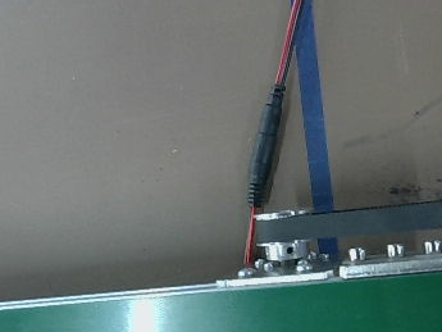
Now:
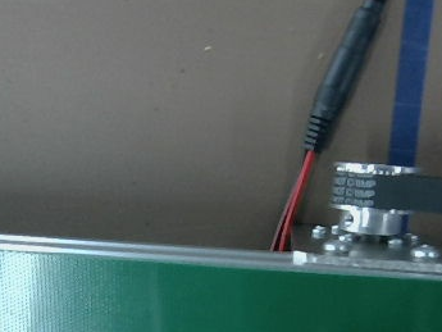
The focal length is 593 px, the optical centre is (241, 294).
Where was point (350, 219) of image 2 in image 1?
[269, 252]
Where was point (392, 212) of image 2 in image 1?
[296, 242]
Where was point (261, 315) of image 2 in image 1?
[201, 325]
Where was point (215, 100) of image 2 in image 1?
[186, 184]
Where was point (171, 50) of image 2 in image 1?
[152, 157]
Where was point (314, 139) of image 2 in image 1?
[252, 198]
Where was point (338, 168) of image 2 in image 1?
[254, 219]
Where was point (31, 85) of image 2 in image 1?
[70, 197]
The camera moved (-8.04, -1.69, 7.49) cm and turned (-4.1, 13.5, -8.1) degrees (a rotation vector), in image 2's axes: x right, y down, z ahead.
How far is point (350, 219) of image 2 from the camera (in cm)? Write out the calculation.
In image 1: (269, 252)
Lens distortion: small
Without the rotation = (269, 252) rotated by (4.1, -13.5, 8.1) degrees = (137, 202)
Disparity in x = 137 - 350 = -213 px
Pixels from centre = 137 - 241 = -104 px
Depth = (focal length * move right - pixels from centre * move ahead) / disparity = (593 * (-8.04) - (-104) * 7.49) / (-213) = (-4767.72 - (-778.96)) / (-213) = -3988.76 / (-213) = 18.7 cm
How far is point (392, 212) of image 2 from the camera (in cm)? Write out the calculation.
In image 1: (296, 242)
Lens distortion: small
Without the rotation = (296, 242) rotated by (4.1, -13.5, 8.1) degrees = (166, 197)
Disparity in x = 166 - 392 = -226 px
Pixels from centre = 166 - 241 = -75 px
Depth = (focal length * move right - pixels from centre * move ahead) / disparity = (593 * (-8.04) - (-75) * 7.49) / (-226) = (-4767.72 - (-561.75)) / (-226) = -4205.97 / (-226) = 18.6 cm
